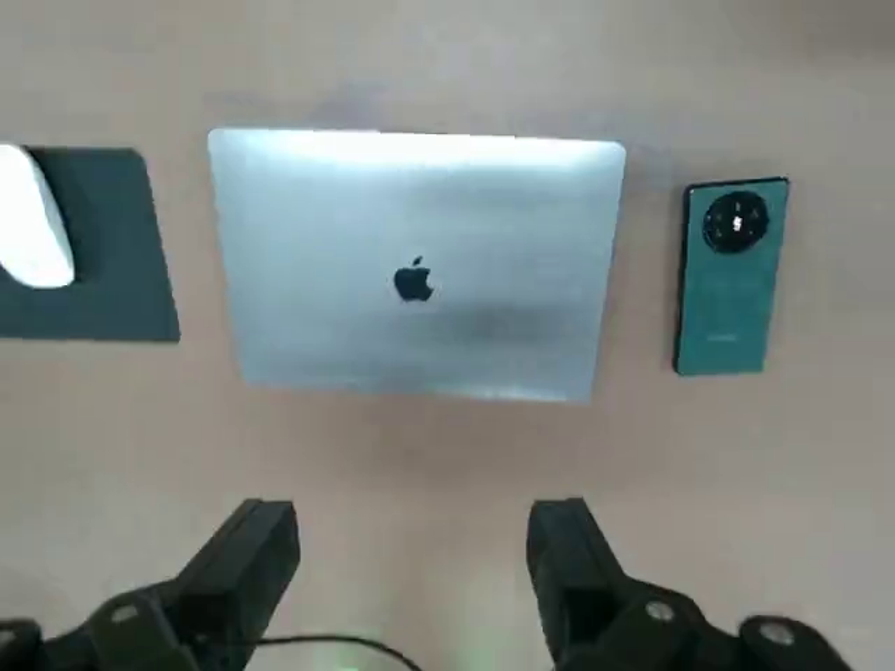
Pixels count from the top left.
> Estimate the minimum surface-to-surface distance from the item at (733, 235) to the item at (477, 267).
~46 mm.
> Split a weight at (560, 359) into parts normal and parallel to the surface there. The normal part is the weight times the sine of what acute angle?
~88°.
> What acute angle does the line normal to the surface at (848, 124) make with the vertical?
~0°.
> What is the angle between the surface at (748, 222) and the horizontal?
~2°.
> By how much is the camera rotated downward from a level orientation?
~66°.
